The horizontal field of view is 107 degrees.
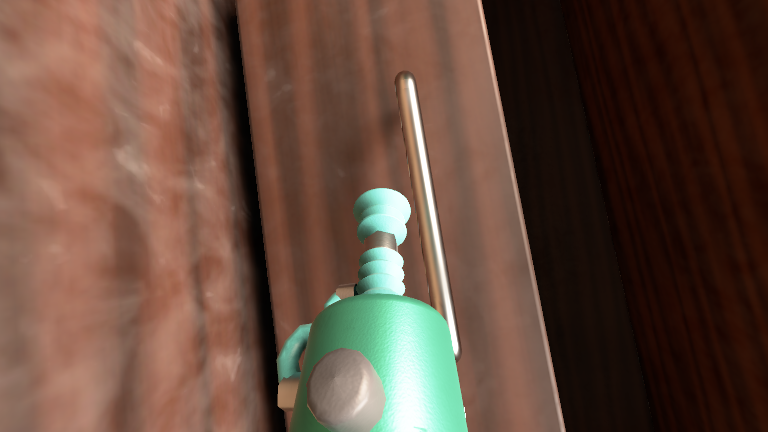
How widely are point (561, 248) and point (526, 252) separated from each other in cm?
78.3

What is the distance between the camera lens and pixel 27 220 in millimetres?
146

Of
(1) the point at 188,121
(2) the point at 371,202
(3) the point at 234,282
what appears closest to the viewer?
(2) the point at 371,202

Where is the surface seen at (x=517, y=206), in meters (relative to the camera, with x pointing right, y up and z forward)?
(0.112, 0.008, 0.240)

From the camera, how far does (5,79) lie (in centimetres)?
14.7

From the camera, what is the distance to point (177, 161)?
24.4cm

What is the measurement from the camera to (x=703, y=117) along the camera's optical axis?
541mm

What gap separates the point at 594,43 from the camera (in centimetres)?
80.7

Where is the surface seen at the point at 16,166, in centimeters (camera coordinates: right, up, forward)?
(-18.7, 2.5, 14.6)

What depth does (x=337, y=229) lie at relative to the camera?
263 millimetres

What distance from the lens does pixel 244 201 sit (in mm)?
325

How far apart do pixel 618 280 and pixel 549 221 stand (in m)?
0.257

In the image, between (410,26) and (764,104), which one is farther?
(764,104)

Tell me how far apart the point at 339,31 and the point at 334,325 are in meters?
0.292

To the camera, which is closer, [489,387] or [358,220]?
[358,220]

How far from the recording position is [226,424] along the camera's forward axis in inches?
9.79

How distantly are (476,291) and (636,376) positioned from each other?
975 mm

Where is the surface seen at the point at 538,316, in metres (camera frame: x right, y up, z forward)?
(0.126, -0.082, 0.233)

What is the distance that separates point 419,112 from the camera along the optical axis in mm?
200

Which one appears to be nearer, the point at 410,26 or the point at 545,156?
the point at 410,26

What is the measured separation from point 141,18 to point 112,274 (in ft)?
0.673

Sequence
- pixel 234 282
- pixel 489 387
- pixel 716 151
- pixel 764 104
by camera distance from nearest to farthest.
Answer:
1. pixel 489 387
2. pixel 234 282
3. pixel 764 104
4. pixel 716 151

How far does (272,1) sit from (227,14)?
0.109m
